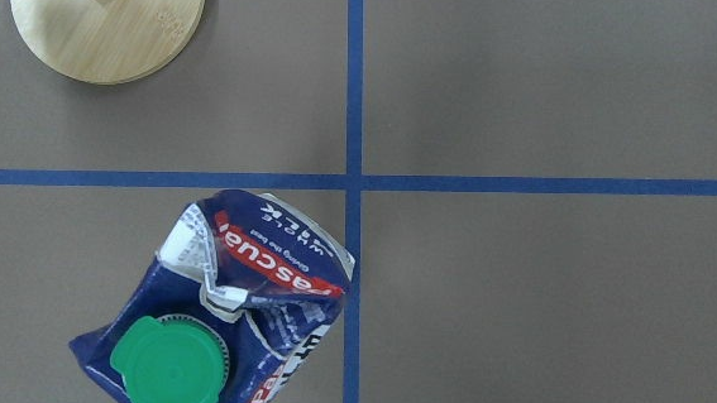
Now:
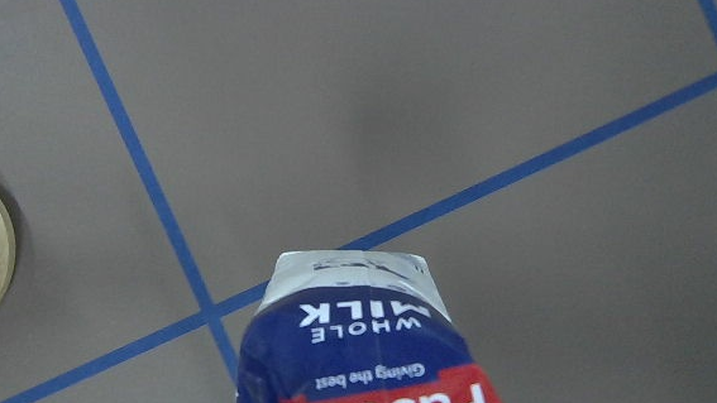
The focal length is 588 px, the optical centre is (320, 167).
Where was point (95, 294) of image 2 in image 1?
[254, 107]
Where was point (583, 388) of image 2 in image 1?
out of view
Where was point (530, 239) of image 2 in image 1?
out of view
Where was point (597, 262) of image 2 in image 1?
out of view
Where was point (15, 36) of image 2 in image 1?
out of view
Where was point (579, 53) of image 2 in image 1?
out of view
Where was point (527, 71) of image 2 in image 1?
out of view
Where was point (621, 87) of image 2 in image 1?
out of view
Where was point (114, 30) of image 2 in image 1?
out of view
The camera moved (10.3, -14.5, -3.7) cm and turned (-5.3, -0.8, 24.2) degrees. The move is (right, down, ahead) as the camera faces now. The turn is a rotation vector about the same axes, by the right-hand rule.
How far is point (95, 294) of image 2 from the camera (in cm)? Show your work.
Match in image 1: (254, 107)
Lens distortion: small
Without the rotation = (254, 107) rotated by (5.3, 0.8, -24.2) degrees = (231, 84)
Disparity in y = 84 − 294 = -210 px
Pixels from centre = 84 − 167 = -83 px
Depth = (focal length × move down − pixels from centre × move ahead) / disparity = (588 × (-14.5) − (-83) × (-3.7)) / (-210) = (-8526 − 307.1) / (-210) = -8833.1 / (-210) = 42.1 cm
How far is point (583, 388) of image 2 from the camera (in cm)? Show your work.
Match in image 1: out of view, so can't triangulate
Estimated depth ≈ 41.6 cm
